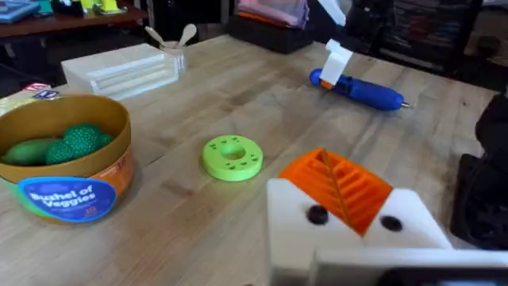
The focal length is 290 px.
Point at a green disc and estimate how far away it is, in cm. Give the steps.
Pixel: (232, 158)
Endpoints: (202, 158), (262, 158)
Span in the image = 262 - 202 = 60 px
Actual span ≈ 8.6 cm
Depth = focal length * actual span / span in the image = 290 * 8.6 / 60 = 41.6 cm
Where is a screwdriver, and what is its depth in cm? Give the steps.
Pixel: (373, 94)
Endpoints: (309, 77), (410, 106)
Span in the image = sqrt((410 - 309)^2 + (106 - 77)^2) = 105 px
Actual span ≈ 22.6 cm
Depth = focal length * actual span / span in the image = 290 * 22.6 / 105 = 62.4 cm
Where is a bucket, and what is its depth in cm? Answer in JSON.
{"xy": [69, 191], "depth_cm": 28.0}
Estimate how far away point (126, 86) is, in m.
0.558
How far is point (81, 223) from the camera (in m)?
0.327
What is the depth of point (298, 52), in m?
0.845
